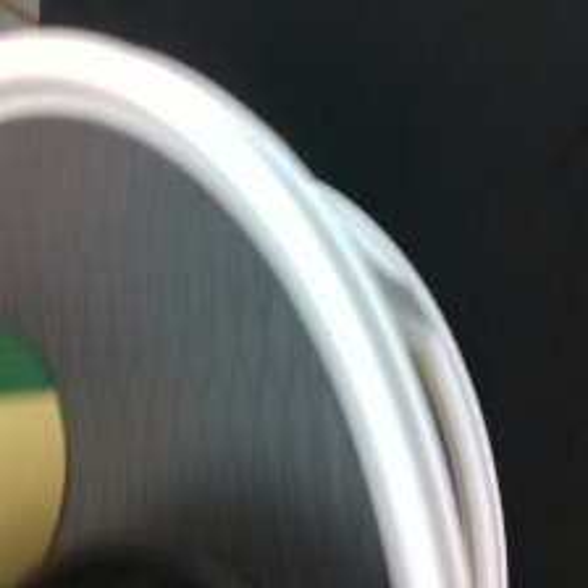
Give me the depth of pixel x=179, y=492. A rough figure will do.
About 8 inches.
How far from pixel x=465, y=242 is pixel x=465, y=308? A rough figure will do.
About 1 inch.
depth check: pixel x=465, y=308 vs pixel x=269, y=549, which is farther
Pixel x=465, y=308.
